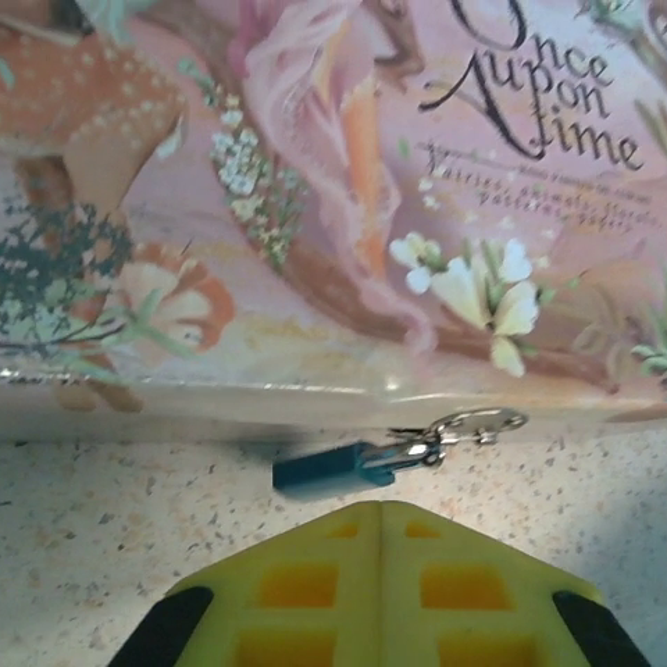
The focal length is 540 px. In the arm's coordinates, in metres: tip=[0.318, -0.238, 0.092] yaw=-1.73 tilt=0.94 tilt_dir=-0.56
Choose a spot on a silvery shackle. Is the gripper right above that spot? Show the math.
Silvery shackle: at (412, 452)
Spot straight below the gripper: (256, 533)
Offset right in the picture ≈ 0.023 m
Offset up in the picture ≈ 0.019 m
Picture right, in the arm's axes = (cos(yaw), sin(yaw)) = (cos(-1.73), sin(-1.73)) = (-0.159, -0.987)
Picture up, in the arm's axes = (-sin(yaw), cos(yaw)) = (0.987, -0.159)
Move = offset right × picture right + offset up × picture up = 0.023 × (-0.159, -0.987) + 0.019 × (0.987, -0.159) = (0.015, -0.026) m
New position = tip + move = (0.318, -0.238) + (0.015, -0.026) = (0.333, -0.264) m
Length of the move = √(0.015² + (-0.026)²) = 0.030 m
Lined up (within 0.02 m)? 0.030 ≥ 0.02, so no
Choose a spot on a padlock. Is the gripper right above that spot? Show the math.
Padlock: at (332, 467)
Spot straight below the gripper: (256, 533)
Offset right in the picture ≈ 0.006 m
Offset up in the picture ≈ 0.015 m
Picture right, in the arm's axes = (cos(yaw), sin(yaw)) = (cos(-1.73), sin(-1.73)) = (-0.159, -0.987)
Picture up, in the arm's axes = (-sin(yaw), cos(yaw)) = (0.987, -0.159)
Move = offset right × picture right + offset up × picture up = 0.006 × (-0.159, -0.987) + 0.015 × (0.987, -0.159) = (0.014, -0.008) m
New position = tip + move = (0.318, -0.238) + (0.014, -0.008) = (0.332, -0.246) m
Length of the move = √(0.014² + (-0.008)²) = 0.016 m
Lined up (within 0.02 m)? 0.016 < 0.02, so yes
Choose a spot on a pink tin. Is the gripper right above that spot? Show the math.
Pink tin: at (346, 209)
Spot straight below the gripper: (256, 533)
Offset right in the picture ≈ -0.010 m (as if seen from straight overhead; perspective puts the point's pixel right of the landing spot)
Offset up in the picture ≈ 0.059 m
Picture right, in the arm's axes = (cos(yaw), sin(yaw)) = (cos(-1.73), sin(-1.73)) = (-0.159, -0.987)
Picture up, in the arm's axes = (-sin(yaw), cos(yaw)) = (0.987, -0.159)
Move = offset right × picture right + offset up × picture up = -0.010 × (-0.159, -0.987) + 0.059 × (0.987, -0.159) = (0.060, 0.000) m
New position = tip + move = (0.318, -0.238) + (0.060, 0.000) = (0.378, -0.238) m
Length of the move = √(0.060² + 0.000²) = 0.060 m
Lined up (within 0.02 m)? 0.060 ≥ 0.02, so no
